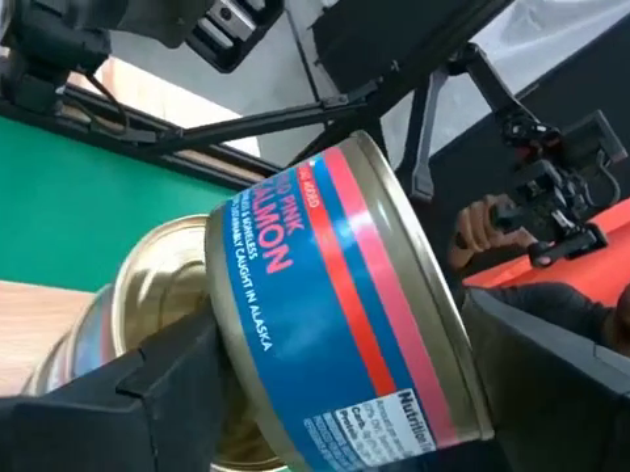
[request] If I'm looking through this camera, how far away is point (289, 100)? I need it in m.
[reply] 2.604 m
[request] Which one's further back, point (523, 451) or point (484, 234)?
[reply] point (484, 234)
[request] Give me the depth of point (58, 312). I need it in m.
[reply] 0.258 m
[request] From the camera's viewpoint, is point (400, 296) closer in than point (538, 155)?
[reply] yes
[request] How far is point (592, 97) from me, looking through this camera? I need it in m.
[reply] 1.801 m
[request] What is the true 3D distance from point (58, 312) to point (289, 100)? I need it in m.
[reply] 2.506 m
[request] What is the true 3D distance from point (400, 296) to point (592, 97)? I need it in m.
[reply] 2.154 m
